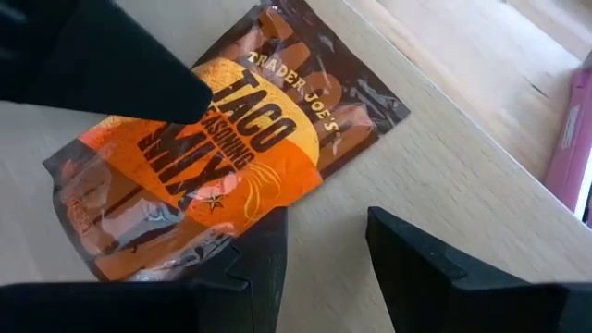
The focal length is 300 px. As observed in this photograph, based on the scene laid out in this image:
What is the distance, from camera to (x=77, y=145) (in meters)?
0.116

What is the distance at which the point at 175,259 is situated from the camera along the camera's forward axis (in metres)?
0.104

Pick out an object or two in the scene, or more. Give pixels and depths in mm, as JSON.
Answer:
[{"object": "flat orange-brown packet", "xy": [231, 147], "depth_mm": 110}]

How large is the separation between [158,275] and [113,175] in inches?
1.63

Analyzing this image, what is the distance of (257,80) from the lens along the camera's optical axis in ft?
0.379

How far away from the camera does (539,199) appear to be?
0.100 meters

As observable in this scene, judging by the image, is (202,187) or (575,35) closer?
(202,187)

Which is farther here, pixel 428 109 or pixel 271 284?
pixel 428 109

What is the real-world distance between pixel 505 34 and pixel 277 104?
0.823ft

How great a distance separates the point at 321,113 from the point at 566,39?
0.879 feet

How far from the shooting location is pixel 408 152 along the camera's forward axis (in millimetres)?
107

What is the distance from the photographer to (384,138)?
0.356 feet

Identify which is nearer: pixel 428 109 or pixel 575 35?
pixel 428 109

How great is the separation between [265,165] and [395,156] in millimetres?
47

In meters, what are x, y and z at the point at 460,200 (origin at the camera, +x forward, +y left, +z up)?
(0.103, -0.055, -0.011)

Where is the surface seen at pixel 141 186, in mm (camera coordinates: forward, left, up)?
(110, 59, -7)

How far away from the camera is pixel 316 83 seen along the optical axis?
114 mm

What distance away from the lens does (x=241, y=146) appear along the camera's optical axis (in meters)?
0.110
